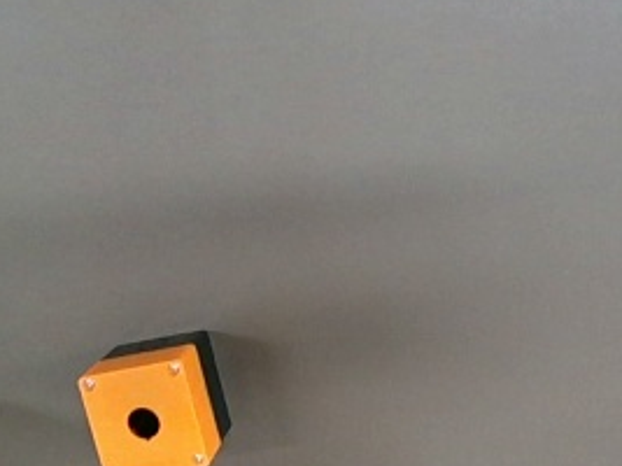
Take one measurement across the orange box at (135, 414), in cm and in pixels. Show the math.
Actual size ≈ 8.8 cm
Endpoints: (90, 425), (221, 394)
Size in pixels = √((221 − 90)² + (425 − 394)²) = 135 px
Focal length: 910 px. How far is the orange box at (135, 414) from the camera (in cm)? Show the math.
Distance from the camera = focal length × actual size / size in pixels = 910 × 8.8 / 135 = 59.3 cm
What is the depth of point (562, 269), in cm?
63.7
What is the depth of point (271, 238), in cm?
63.6
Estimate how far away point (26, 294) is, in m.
0.65
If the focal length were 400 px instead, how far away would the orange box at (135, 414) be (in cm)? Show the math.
Distance from the camera = focal length × actual size / size in pixels = 400 × 8.8 / 135 = 26.1 cm
